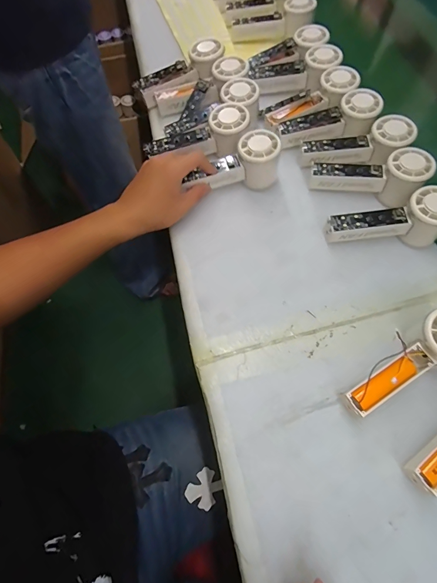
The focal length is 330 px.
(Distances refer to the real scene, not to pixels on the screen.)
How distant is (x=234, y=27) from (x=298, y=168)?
0.343 metres

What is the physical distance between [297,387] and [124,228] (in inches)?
10.85

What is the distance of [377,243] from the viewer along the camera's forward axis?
436 millimetres

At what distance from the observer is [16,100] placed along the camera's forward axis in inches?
24.36

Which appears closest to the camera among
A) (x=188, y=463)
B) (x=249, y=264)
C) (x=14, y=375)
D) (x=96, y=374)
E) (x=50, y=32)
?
(x=249, y=264)

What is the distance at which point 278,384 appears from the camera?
0.358m

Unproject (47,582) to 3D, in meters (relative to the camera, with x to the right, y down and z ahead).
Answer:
(-0.149, 0.253, 0.286)

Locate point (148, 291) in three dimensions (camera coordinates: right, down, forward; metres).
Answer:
(-0.250, 0.001, 1.169)

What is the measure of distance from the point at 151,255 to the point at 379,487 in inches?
36.79

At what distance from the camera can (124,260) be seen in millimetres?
1090

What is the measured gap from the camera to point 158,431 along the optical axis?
0.503 m

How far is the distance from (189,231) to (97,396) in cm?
74.3

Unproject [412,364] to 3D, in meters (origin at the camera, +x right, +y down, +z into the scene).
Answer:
(0.198, 0.074, 0.335)

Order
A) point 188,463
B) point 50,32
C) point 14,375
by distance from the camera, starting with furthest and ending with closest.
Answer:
point 14,375 → point 50,32 → point 188,463

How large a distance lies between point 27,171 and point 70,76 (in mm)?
626

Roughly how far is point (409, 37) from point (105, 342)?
6.611 ft

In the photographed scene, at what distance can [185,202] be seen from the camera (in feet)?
1.403

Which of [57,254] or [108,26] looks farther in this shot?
[108,26]

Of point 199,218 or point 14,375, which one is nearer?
point 199,218

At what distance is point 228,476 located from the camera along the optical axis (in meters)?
0.326

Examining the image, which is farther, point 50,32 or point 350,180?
point 50,32

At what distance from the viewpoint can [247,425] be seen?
0.343 m

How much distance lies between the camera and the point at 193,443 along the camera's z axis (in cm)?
49.0
